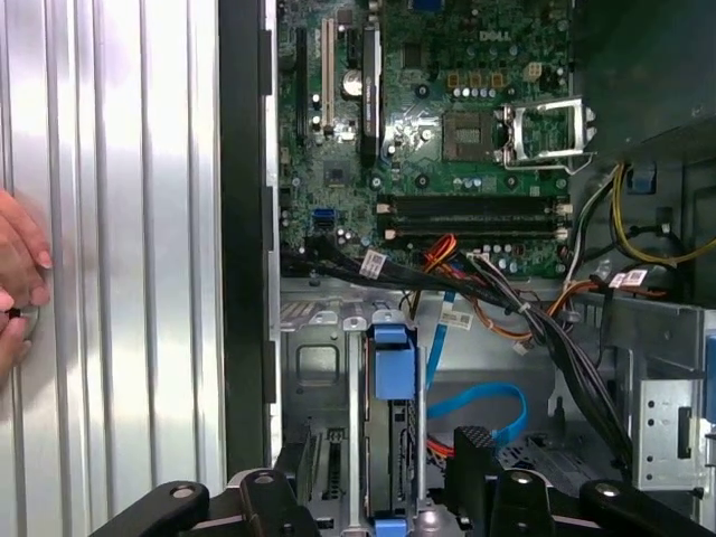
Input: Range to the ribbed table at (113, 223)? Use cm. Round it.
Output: roughly 38 centimetres
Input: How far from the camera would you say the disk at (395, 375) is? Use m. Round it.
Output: roughly 0.23 metres
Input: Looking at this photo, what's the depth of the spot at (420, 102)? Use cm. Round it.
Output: roughly 37 centimetres
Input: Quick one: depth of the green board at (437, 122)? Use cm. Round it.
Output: roughly 37 centimetres
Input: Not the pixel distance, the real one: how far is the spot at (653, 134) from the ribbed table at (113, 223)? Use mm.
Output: roughly 417 millimetres
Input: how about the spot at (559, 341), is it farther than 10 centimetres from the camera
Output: yes
